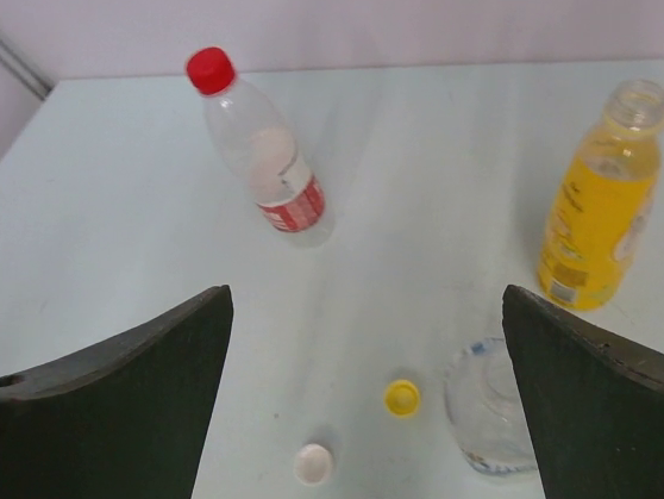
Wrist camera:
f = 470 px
- If the image were flipped top-to-bottom, would the round yellow cap located at (402, 393) lie to the right or left of the yellow-orange bottle located at (603, 203)?
- left
- If a finger tracing straight across the picture must touch the yellow-orange bottle located at (603, 203) before the round yellow cap located at (402, 393), does it start from the left or right?
- right
- If you swept your eyes down from the top edge of the picture, which of the white cap located at (314, 462) or the yellow-orange bottle located at (603, 203) would you come to first?
- the yellow-orange bottle
